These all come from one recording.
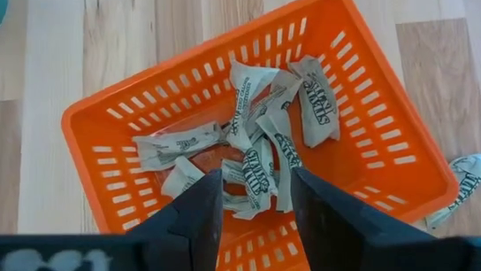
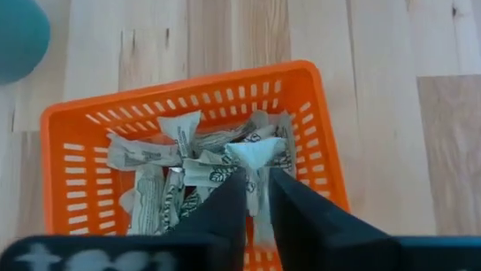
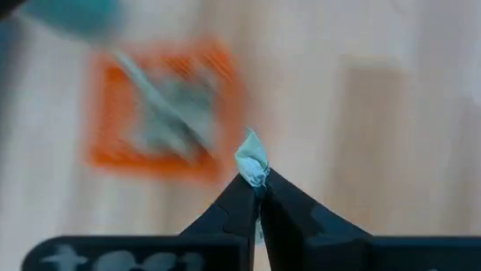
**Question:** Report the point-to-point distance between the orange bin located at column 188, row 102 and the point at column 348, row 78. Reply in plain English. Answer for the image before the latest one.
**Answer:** 11.6 cm or so.

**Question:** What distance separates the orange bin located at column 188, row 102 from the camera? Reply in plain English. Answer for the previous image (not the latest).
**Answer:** Roughly 16.5 cm.

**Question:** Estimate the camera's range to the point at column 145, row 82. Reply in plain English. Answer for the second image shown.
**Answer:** Close to 21.2 cm.

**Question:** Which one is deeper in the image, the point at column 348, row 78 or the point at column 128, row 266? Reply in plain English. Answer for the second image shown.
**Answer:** The point at column 348, row 78 lies farther out.

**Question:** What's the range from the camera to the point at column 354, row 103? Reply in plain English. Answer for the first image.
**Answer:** 16.0 cm from the camera.

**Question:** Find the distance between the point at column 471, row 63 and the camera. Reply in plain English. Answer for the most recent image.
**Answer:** About 20.7 cm from the camera.

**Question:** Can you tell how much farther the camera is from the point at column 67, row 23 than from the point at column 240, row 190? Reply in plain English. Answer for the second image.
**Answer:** Approximately 13.8 cm.

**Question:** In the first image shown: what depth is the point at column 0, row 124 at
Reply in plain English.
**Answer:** The depth is 19.4 cm.

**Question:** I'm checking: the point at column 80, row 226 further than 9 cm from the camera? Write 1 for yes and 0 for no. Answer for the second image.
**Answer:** 1

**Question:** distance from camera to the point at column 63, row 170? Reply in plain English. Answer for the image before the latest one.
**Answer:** It's 15.7 cm away.

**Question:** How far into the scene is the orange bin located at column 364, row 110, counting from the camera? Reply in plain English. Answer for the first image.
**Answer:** 15.5 cm.

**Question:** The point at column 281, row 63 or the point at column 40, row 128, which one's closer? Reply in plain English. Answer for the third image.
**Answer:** I'd say the point at column 281, row 63.

